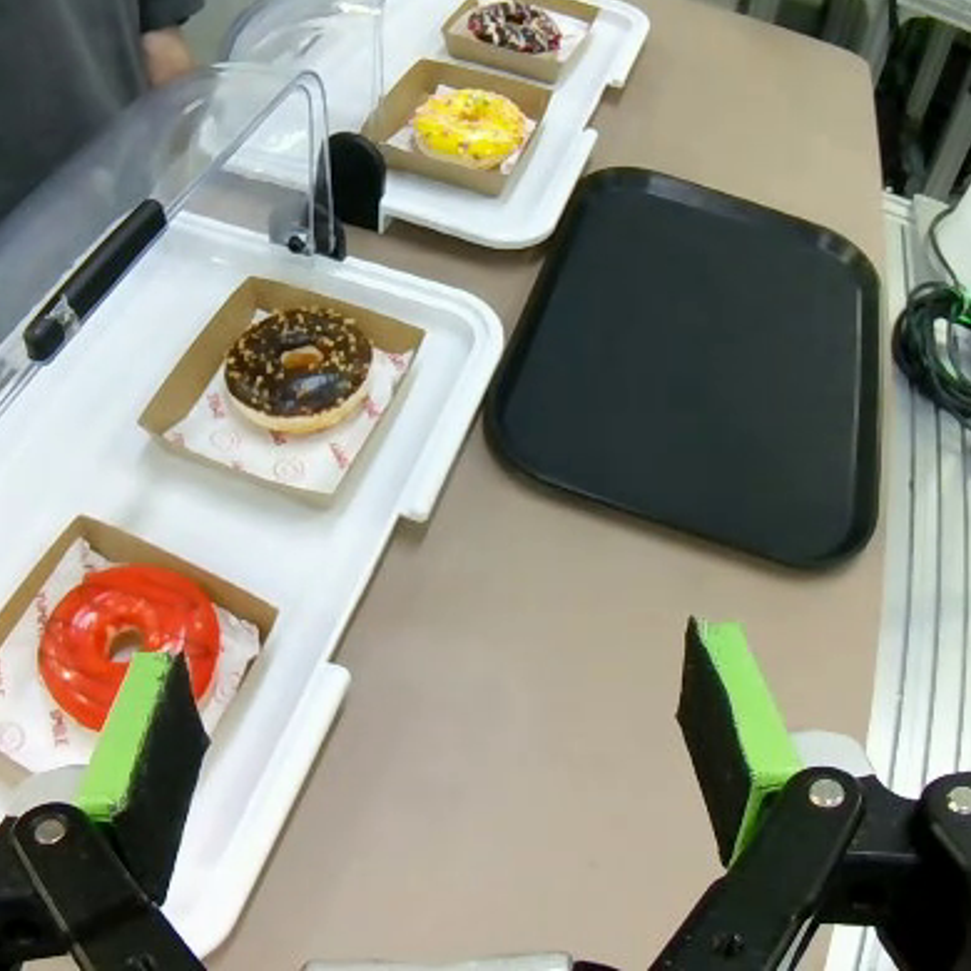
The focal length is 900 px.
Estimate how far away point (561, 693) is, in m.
0.453
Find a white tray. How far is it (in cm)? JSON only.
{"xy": [65, 454], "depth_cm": 53.4}
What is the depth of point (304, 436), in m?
0.546
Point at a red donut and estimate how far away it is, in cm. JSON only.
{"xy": [153, 603], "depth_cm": 43.9}
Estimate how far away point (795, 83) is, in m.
0.889
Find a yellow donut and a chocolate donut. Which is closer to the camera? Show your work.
Yellow donut: pixel (464, 125), depth ≈ 72.5 cm
Chocolate donut: pixel (297, 367), depth ≈ 55.6 cm
Compare the depths: 55.6 < 72.5
Closer: chocolate donut
